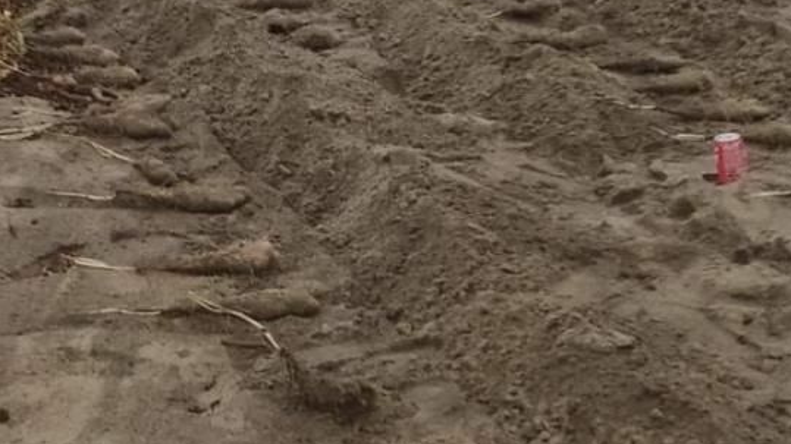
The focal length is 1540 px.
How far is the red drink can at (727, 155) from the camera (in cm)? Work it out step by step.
Opposite edges: (728, 131), (730, 184)
True size: about 14.0 cm
Size in the image = sqrt((730 - 728)^2 + (184 - 131)^2) = 53 px
Depth = focal length * true size / size in the image = 1540 * 14.0 / 53 = 406.8 cm
